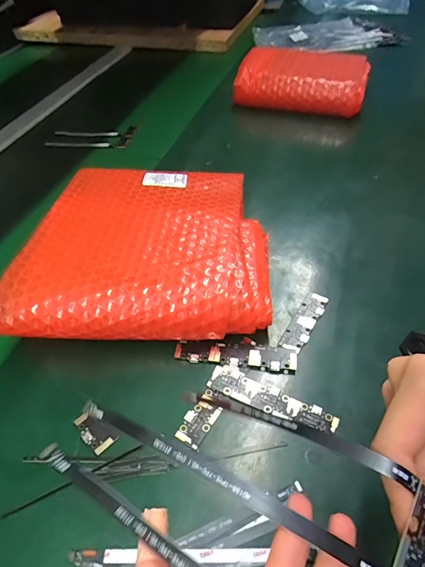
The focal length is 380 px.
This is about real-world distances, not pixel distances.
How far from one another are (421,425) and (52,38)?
1136 millimetres

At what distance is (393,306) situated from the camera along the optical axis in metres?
0.365

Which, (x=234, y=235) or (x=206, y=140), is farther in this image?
(x=206, y=140)

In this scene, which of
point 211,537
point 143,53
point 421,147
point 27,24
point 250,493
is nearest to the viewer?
point 250,493

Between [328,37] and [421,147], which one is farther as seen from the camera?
[328,37]

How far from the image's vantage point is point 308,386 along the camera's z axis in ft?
1.056

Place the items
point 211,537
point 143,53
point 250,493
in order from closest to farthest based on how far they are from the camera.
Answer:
point 250,493 → point 211,537 → point 143,53

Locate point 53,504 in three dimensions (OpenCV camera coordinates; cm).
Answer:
(-11.5, 16.1, 27.3)

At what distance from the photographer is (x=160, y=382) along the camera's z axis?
0.330m

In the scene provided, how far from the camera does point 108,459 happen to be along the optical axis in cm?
29.0

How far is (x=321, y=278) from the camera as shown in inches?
15.53

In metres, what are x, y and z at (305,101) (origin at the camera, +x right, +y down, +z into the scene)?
(0.144, -0.279, 0.578)

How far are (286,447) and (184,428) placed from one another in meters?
0.081

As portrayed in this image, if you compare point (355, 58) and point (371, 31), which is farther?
point (371, 31)

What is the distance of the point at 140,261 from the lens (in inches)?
13.89

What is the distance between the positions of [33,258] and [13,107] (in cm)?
95.1

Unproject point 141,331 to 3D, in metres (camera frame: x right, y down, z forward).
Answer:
(-0.062, 0.042, 0.328)

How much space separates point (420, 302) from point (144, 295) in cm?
26.6

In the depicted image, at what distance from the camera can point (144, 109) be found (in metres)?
0.886

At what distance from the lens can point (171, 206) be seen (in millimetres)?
409

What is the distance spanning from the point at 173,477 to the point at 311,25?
825 millimetres

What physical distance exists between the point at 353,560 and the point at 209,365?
21.1cm

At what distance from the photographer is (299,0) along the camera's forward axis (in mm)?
853
